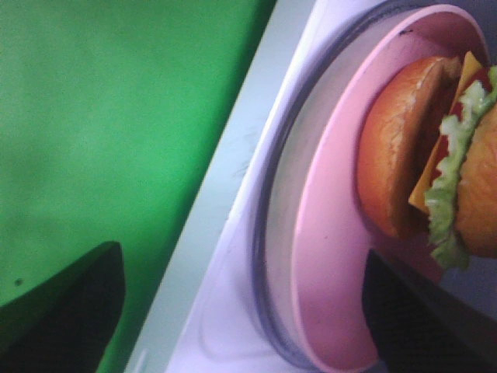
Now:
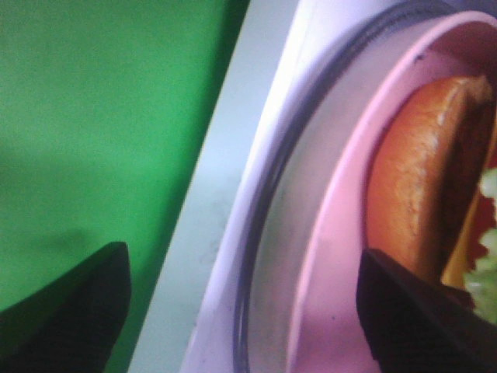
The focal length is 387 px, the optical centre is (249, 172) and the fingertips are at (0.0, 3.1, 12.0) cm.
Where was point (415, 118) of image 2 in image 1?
[401, 84]
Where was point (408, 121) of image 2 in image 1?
[395, 86]
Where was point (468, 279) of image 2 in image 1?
[427, 197]
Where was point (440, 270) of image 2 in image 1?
[409, 193]
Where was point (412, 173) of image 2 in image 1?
[394, 122]
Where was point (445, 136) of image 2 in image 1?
[421, 97]
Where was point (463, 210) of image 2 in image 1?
[430, 152]
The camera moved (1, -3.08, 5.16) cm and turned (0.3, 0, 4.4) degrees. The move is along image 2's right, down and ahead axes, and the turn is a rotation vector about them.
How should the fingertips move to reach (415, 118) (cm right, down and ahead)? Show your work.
Match in image 1: (401, 84)
Lens distortion: small
Corrected for the turn = (401, 84) rotated by (-0.3, 0, -4.4) degrees = (394, 75)
Parallax in y = 75 − 118 = -43 px
Pixels from centre = 75 − 172 = -97 px
Depth = (focal length × move down − pixels from centre × move ahead) / parallax = (387 × (-3.08) − (-97) × 5.16) / (-43) = (-1191.96 − (-500.52)) / (-43) = -691.44 / (-43) = 16.1 cm
Right of the camera = (x − centre x) × depth / focal length = (415 − 249) × 16.1 / 387 = 6.9 cm
Down from the camera = (y − centre y) × depth / focal length = (118 − 172) × 16.1 / 387 = -2.2 cm
From the fingertips = (right, down, depth) − fingertips = (6.9, -2.2, 16.1) − (0.0, 3.1, 12.0) = (6.9, -5.3, 4.1) cm
Between the fingers? no
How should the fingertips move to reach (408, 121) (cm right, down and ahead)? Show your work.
Match in image 1: (395, 86)
Lens distortion: small
Corrected for the turn = (395, 86) rotated by (-0.3, 0, -4.4) degrees = (388, 77)
Parallax in y = 77 − 121 = -44 px
Pixels from centre = 77 − 172 = -95 px
Depth = (focal length × move down − pixels from centre × move ahead) / parallax = (387 × (-3.08) − (-95) × 5.16) / (-44) = (-1191.96 − (-490.2)) / (-44) = -701.76 / (-44) = 15.9 cm
Right of the camera = (x − centre x) × depth / focal length = (408 − 249) × 15.9 / 387 = 6.5 cm
Down from the camera = (y − centre y) × depth / focal length = (121 − 172) × 15.9 / 387 = -2.1 cm
From the fingertips = (right, down, depth) − fingertips = (6.5, -2.1, 15.9) − (0.0, 3.1, 12.0) = (6.5, -5.2, 3.9) cm
Between the fingers? no
